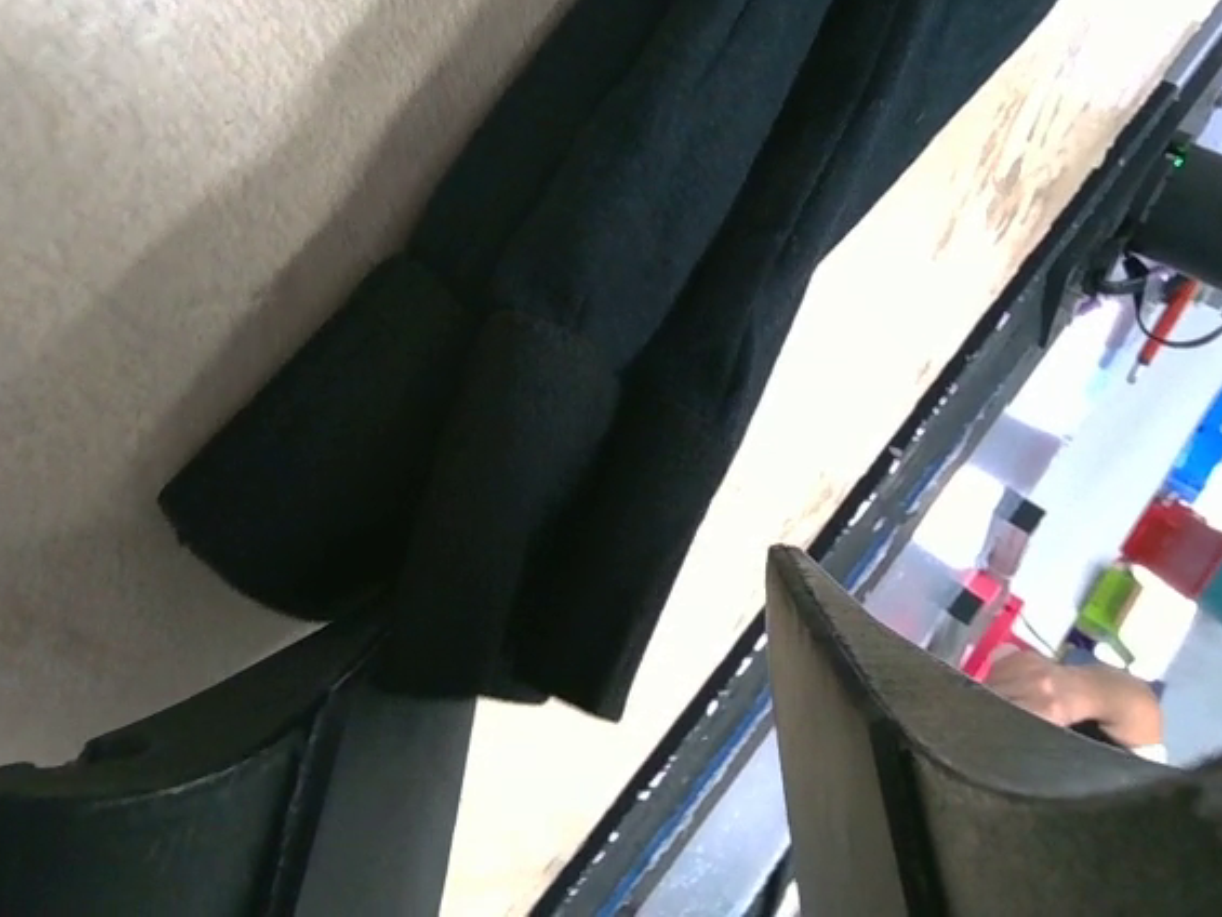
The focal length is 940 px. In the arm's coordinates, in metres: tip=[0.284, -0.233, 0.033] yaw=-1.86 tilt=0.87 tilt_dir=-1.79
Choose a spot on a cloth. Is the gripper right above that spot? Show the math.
Cloth: pixel (476, 457)
Spot straight below the gripper: (513, 476)
Offset right in the image ≈ -0.021 m
Offset up in the image ≈ 0.041 m
Image right, in the arm's axes = (cos(yaw), sin(yaw)) = (cos(-1.86), sin(-1.86)) = (-0.285, -0.958)
Image up, in the arm's axes = (-sin(yaw), cos(yaw)) = (0.958, -0.285)
Move = offset right * image right + offset up * image up = -0.021 * (-0.285, -0.958) + 0.041 * (0.958, -0.285) = (0.045, 0.008) m
Target = tip + move = (0.284, -0.233) + (0.045, 0.008) = (0.329, -0.225) m
Distance to move = sqrt(0.045^2 + 0.008^2) = 0.046 m
Lined up (within 0.02 m)? 0.046 >= 0.02, so no
